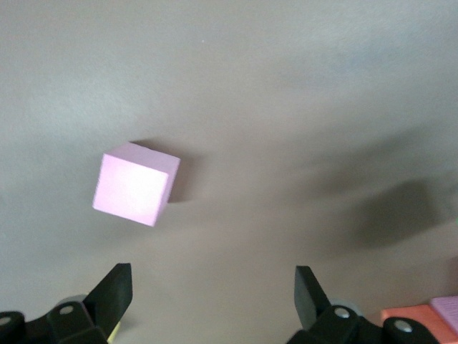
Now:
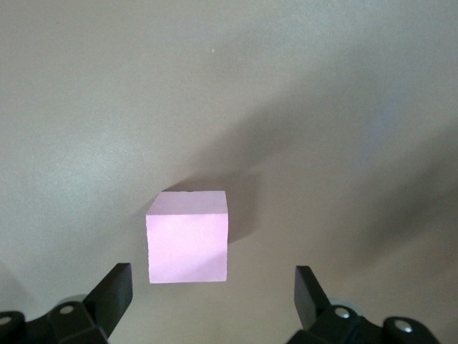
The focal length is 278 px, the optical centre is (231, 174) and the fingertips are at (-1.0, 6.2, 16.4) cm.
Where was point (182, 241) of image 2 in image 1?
[127, 184]
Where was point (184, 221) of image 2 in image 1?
[133, 168]
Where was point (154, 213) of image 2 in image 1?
[111, 155]
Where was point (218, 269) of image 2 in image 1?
[149, 215]
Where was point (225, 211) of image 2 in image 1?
[167, 172]
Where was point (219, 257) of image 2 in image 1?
[152, 206]
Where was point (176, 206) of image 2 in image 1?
[132, 155]
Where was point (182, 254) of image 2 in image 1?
[124, 193]
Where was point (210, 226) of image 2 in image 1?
[153, 179]
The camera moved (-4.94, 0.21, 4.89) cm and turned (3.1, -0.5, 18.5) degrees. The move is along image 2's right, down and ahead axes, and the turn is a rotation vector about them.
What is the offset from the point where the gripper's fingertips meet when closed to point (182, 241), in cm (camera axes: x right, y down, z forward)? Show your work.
Same point in image 1: (127, 184)
Lens distortion: small
Without the rotation = (127, 184) rotated by (-3.1, 0.5, -18.5) degrees = (140, 231)
Parallax in x = 140 - 182 = -42 px
Pixels from centre = 140 - 231 = -91 px
Depth = (focal length · move right - pixels from centre · move ahead) / parallax = (278 · (-4.94) - (-91) · 4.89) / (-42) = (-1373.32 - (-444.99)) / (-42) = -928.33 / (-42) = 22.1 cm
Right of the camera = (x - centre x) · depth / focal length = (182 - 231) · 22.1 / 278 = -3.9 cm
Down from the camera = (y - centre y) · depth / focal length = (241 - 174) · 22.1 / 278 = 5.3 cm
Offset = (right, down, depth) - fingertips = (-3.9, 5.3, 22.1) - (-1.0, 6.2, 16.4) = (-2.9, -0.9, 5.7) cm
Between the fingers? no
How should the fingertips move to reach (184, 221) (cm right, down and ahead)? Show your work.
Same point in image 1: (133, 168)
Lens distortion: small
Without the rotation = (133, 168) rotated by (-3.1, 0.5, -18.5) degrees = (141, 214)
Parallax in x = 141 - 184 = -43 px
Pixels from centre = 141 - 231 = -90 px
Depth = (focal length · move right - pixels from centre · move ahead) / parallax = (278 · (-4.94) - (-90) · 4.89) / (-43) = (-1373.32 - (-440.1)) / (-43) = -933.22 / (-43) = 21.7 cm
Right of the camera = (x - centre x) · depth / focal length = (184 - 231) · 21.7 / 278 = -3.7 cm
Down from the camera = (y - centre y) · depth / focal length = (221 - 174) · 21.7 / 278 = 3.7 cm
Offset = (right, down, depth) - fingertips = (-3.7, 3.7, 21.7) - (-1.0, 6.2, 16.4) = (-2.7, -2.5, 5.3) cm
Between the fingers? no
